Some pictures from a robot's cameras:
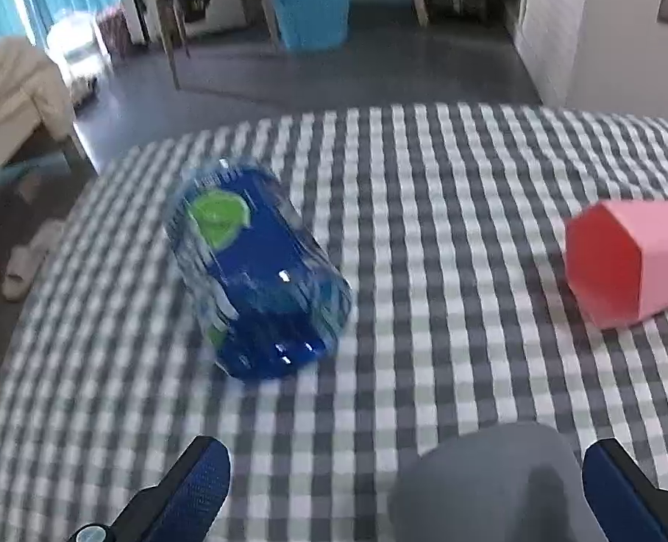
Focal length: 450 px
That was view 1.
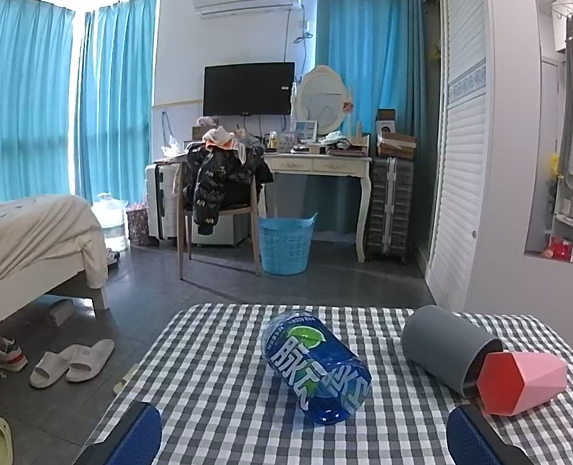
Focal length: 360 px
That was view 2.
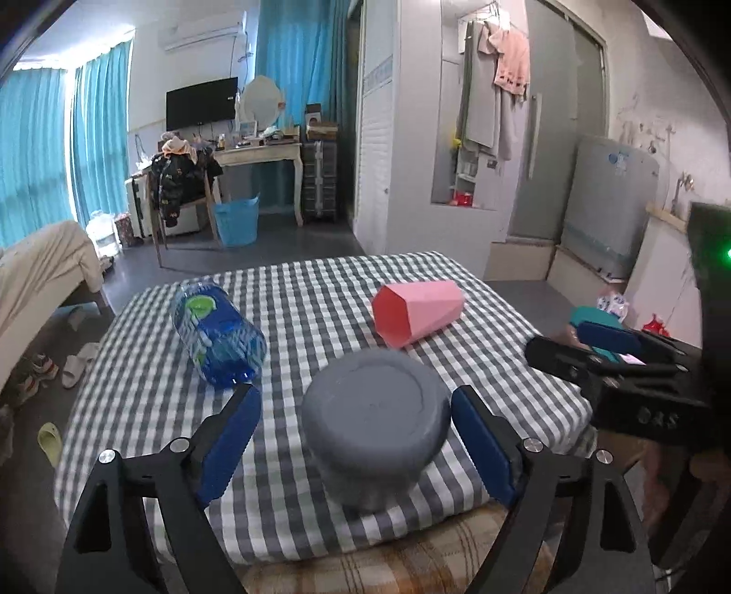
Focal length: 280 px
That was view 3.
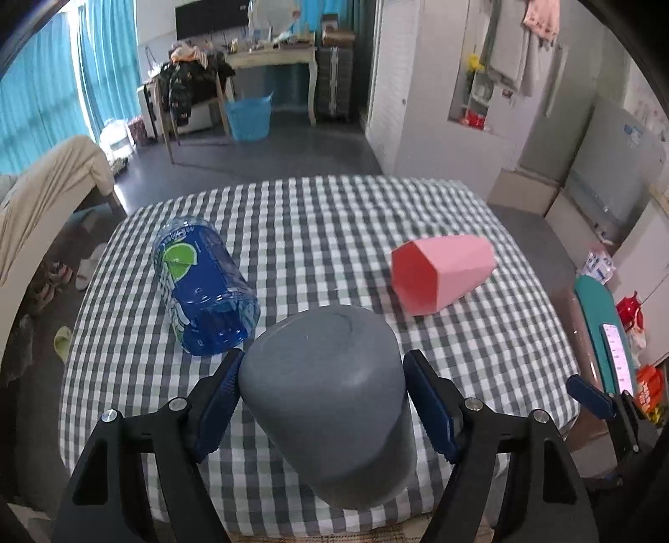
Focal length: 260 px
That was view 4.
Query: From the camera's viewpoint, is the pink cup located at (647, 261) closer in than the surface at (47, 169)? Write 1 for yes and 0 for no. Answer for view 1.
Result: 1
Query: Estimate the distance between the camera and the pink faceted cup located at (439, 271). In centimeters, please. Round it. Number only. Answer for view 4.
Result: 18
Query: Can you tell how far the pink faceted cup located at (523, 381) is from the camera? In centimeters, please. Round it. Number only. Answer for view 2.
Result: 25
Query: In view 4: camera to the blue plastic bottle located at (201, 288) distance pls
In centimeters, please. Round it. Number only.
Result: 16
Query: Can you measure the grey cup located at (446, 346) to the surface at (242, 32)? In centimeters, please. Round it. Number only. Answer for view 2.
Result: 300
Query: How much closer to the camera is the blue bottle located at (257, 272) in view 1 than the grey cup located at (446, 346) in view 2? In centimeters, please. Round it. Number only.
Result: 14
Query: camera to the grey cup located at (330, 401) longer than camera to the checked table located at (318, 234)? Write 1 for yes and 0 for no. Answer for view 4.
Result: 0
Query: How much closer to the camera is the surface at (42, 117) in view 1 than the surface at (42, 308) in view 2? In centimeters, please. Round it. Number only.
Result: 36
